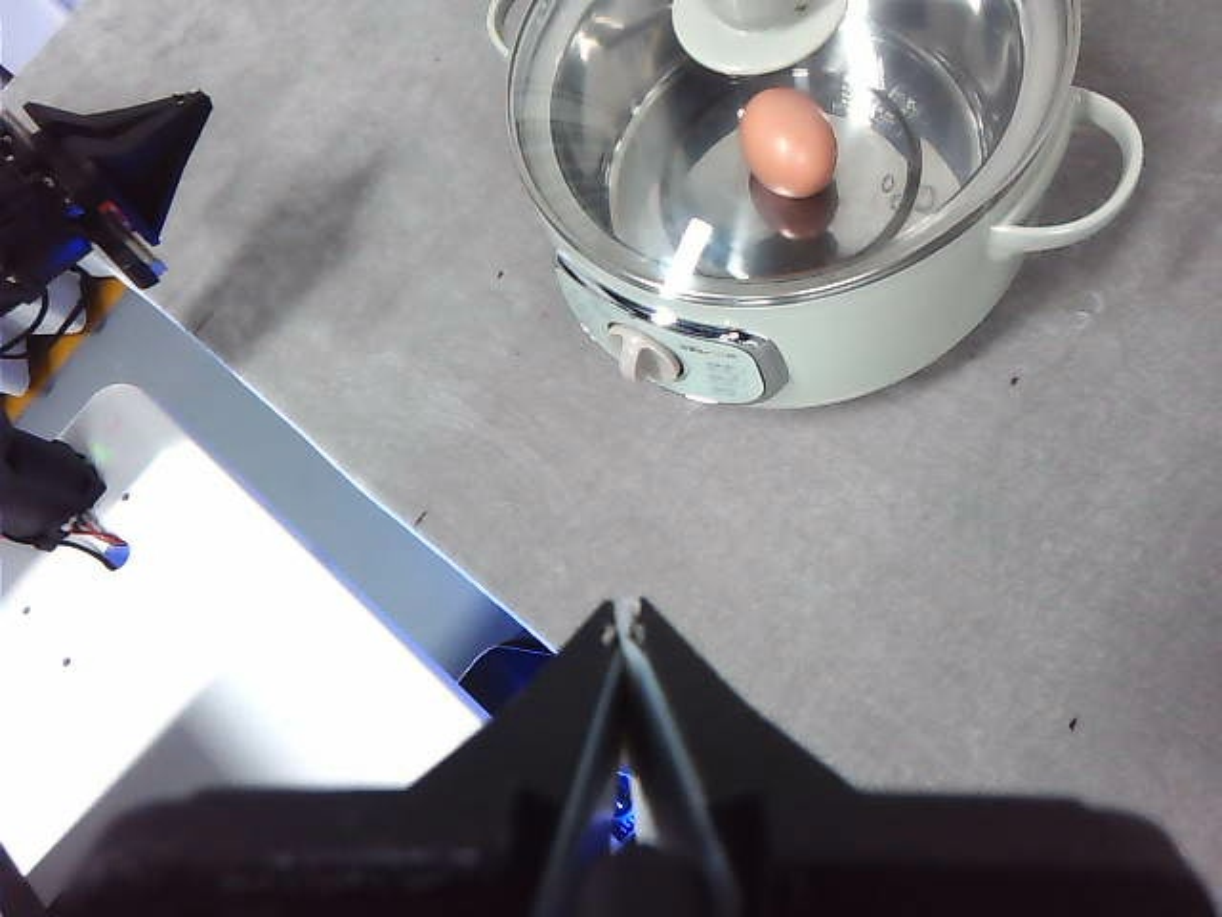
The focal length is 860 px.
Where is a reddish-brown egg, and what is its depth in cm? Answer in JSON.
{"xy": [787, 140], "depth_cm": 42.3}
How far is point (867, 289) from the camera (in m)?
0.337
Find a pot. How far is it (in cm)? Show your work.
Pixel: (841, 316)
Opposite edges: (535, 205), (1125, 205)
Apparent span = 1125 - 535 = 590 px
Physical span ≈ 23.7 cm
Depth = focal length * physical span / apparent span = 860 * 23.7 / 590 = 34.5 cm
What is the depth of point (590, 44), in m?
0.435
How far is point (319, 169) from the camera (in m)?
0.597
